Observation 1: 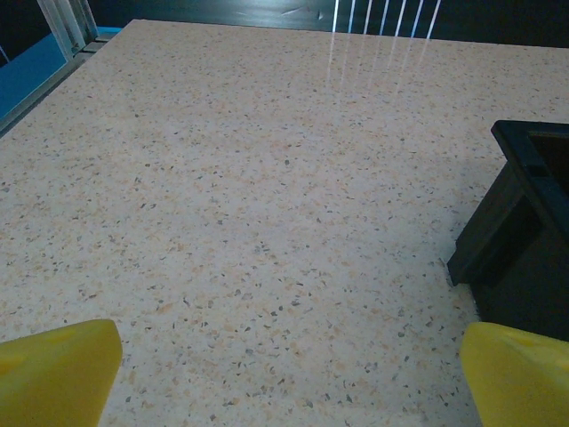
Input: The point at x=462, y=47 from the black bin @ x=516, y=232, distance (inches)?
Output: Roughly 12.9 in.
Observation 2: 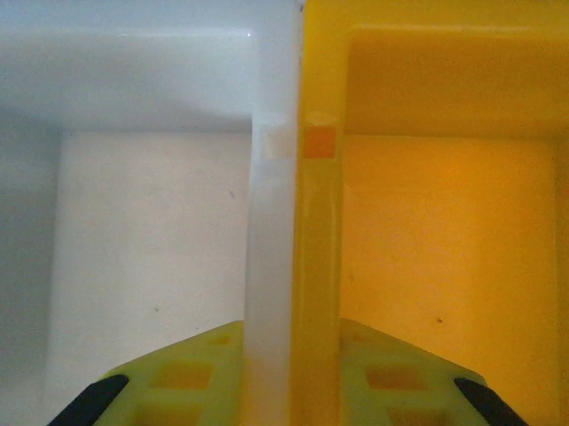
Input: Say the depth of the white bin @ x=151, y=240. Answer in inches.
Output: Roughly 6.0 in.
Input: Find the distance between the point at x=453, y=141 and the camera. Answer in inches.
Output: Roughly 5.7 in.
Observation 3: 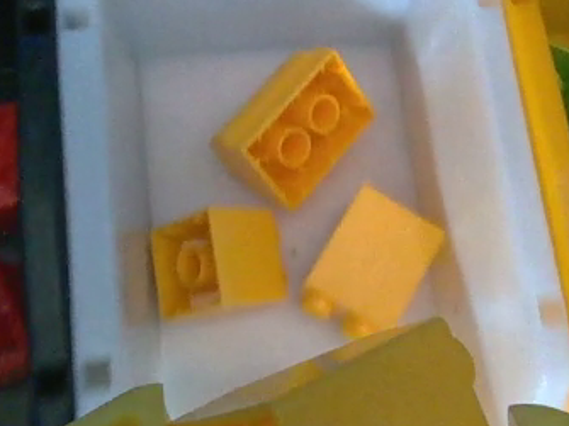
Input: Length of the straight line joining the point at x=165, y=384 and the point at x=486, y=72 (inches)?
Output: Roughly 5.7 in.
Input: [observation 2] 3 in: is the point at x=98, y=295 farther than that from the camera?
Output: Yes.
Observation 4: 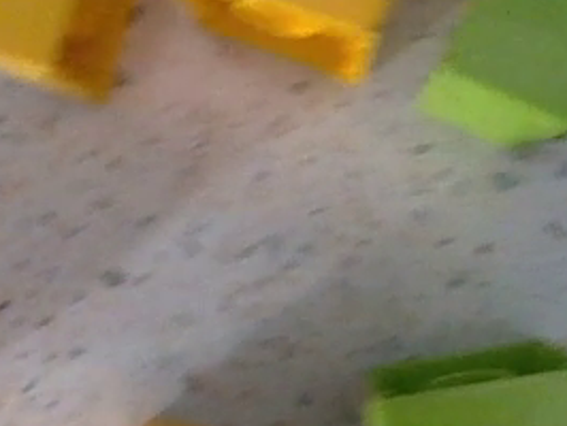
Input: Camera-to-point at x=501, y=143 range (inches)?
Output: Roughly 5.9 in.
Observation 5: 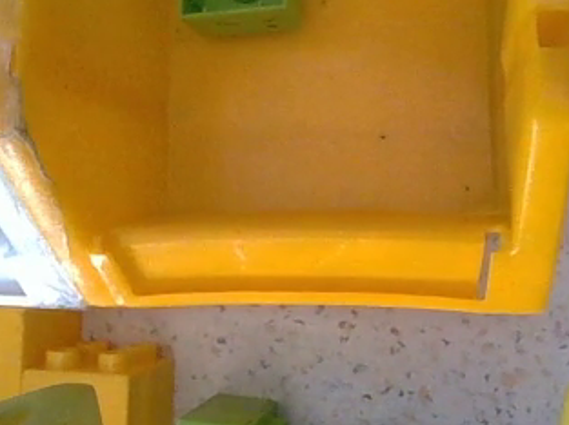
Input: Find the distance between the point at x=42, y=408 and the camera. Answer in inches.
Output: Roughly 3.3 in.
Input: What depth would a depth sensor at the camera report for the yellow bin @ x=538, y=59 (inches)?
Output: Roughly 5.0 in.
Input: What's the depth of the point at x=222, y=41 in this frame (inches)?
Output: Roughly 8.7 in.
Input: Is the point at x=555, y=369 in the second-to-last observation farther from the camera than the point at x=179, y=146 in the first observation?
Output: No.
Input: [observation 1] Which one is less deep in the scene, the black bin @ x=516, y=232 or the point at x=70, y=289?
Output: The black bin @ x=516, y=232.
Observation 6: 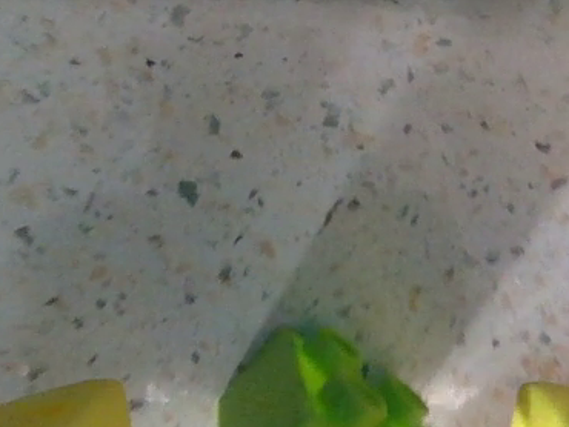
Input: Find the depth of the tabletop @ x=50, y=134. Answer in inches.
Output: Roughly 3.8 in.
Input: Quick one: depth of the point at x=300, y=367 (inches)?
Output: Roughly 3.6 in.
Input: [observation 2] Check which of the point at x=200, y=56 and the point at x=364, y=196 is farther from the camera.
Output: The point at x=364, y=196.
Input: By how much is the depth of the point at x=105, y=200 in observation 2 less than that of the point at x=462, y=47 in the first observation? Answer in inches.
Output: 9.2 in.
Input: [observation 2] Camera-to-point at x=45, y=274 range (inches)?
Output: Roughly 5.8 in.
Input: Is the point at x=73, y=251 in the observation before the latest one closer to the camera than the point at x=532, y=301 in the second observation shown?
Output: No.
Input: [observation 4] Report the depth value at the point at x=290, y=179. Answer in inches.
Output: Roughly 6.0 in.
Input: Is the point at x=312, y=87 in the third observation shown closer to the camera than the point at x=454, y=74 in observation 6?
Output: No.
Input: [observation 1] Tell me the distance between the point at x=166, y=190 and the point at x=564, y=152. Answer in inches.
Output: Roughly 8.5 in.
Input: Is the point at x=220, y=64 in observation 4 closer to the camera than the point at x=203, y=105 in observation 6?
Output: No.
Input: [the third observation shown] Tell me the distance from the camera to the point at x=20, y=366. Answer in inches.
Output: Roughly 7.5 in.
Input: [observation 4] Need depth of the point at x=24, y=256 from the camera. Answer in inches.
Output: Roughly 6.1 in.
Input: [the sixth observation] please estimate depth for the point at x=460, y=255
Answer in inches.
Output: Roughly 4.3 in.
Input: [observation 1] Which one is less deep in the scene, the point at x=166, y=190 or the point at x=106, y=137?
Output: The point at x=166, y=190.
